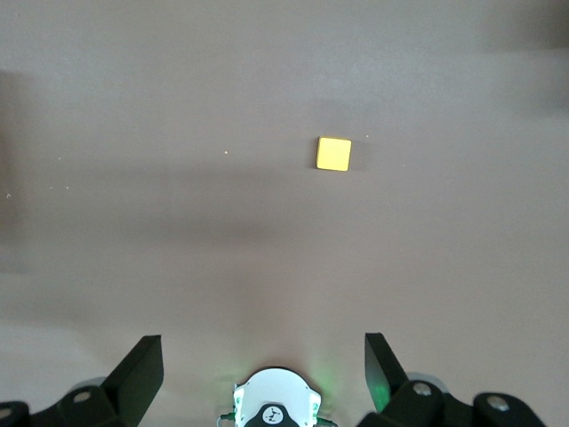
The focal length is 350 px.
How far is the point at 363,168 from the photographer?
60.9 centimetres

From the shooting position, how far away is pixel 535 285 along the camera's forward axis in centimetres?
64.9

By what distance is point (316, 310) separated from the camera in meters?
0.692

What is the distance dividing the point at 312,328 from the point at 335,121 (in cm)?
41.1

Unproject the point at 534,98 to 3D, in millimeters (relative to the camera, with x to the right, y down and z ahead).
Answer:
(407, -191, 559)

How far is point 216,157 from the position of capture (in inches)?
24.33

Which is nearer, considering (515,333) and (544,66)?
(544,66)

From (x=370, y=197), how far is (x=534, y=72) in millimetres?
325

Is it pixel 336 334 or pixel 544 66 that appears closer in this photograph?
pixel 544 66

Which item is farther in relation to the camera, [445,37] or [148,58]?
[148,58]

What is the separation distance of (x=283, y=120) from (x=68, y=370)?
2.412 ft

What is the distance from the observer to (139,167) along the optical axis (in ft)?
2.074

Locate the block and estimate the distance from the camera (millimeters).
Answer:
(335, 153), 558 millimeters

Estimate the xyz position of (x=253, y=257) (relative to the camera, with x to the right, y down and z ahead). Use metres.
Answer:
(-0.063, 0.083, 0.669)

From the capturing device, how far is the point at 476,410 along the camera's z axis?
0.320 ft

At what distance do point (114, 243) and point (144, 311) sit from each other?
0.520 feet

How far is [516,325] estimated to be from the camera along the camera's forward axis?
0.675m

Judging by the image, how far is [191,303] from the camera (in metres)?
0.706
